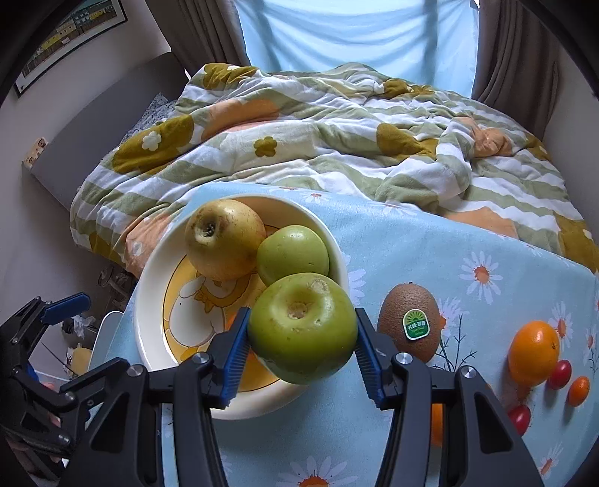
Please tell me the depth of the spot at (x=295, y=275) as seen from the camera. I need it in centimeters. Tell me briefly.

It's about 10.4 cm away.

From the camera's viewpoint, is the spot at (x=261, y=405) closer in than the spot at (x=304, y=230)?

yes

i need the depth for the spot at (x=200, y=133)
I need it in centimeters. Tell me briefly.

Looks like 62.3 cm.

